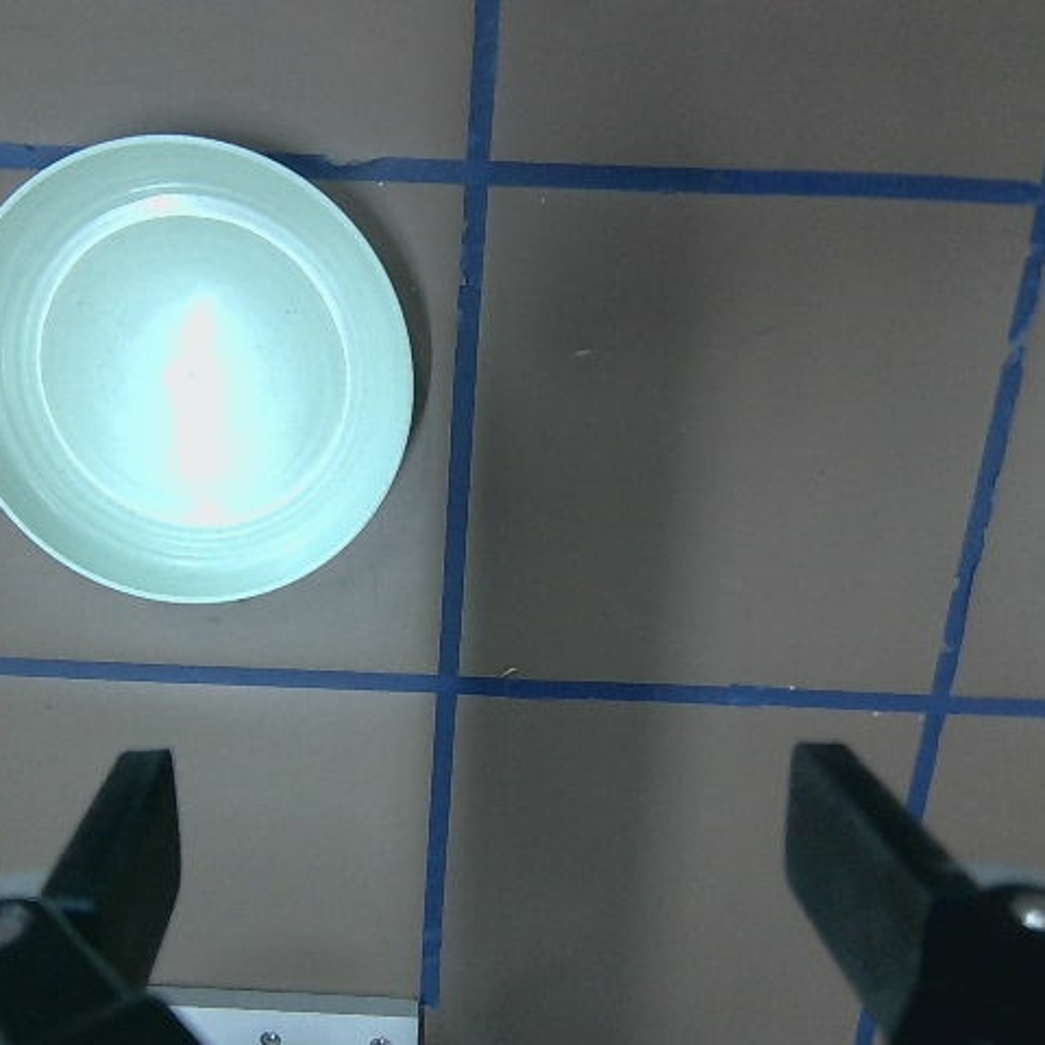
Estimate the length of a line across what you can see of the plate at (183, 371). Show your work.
Physical span ≈ 19.5 cm
Edges: (180, 138), (180, 601)
Apparent span = 601 - 138 = 463 px
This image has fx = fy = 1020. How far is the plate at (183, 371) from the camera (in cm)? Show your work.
Distance = focal length * physical span / apparent span = 1020 * 19.5 / 463 = 43.0 cm
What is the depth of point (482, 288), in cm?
43.8
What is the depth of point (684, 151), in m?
0.419
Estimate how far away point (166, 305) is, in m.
0.437
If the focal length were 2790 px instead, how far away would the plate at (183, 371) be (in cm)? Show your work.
Distance = focal length * physical span / apparent span = 2790 * 19.5 / 463 = 117.5 cm
